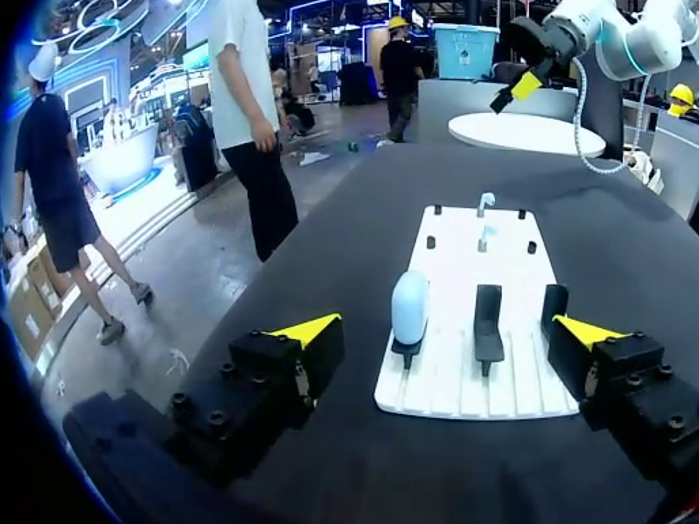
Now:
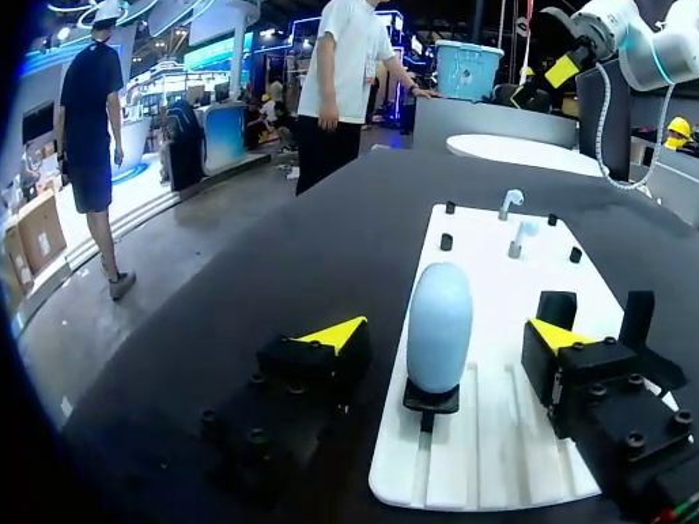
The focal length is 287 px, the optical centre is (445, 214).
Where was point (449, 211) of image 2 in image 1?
[437, 212]
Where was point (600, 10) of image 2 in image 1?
[571, 10]
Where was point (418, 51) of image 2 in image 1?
[419, 24]
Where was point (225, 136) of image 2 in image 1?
hidden
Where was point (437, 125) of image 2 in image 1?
[439, 106]
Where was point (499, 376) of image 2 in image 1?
[455, 336]
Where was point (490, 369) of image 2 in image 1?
[448, 332]
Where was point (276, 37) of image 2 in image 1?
[274, 25]
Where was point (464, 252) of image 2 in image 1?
[444, 249]
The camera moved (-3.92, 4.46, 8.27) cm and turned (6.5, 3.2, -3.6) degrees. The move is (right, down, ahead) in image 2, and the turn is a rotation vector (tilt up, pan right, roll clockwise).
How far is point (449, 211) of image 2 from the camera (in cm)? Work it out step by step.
Same point in image 1: (437, 212)
Lens distortion: small
Without the rotation = (437, 212) rotated by (-6.5, -3.2, 3.6) degrees = (420, 244)
Disparity in y = 244 − 211 = 33 px
Pixels from centre = 244 − 214 = 30 px
Depth = (focal length × move down − pixels from centre × move ahead) ÷ disparity = (287 × 4.46 − 30 × 8.27) ÷ 33 = (1280.02 − 248.1) ÷ 33 = 1031.92 ÷ 33 = 31.3 cm
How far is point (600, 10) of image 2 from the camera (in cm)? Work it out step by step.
Same point in image 1: (571, 10)
Lens distortion: too large to triangulate
Estimated depth ≈ 33.2 cm
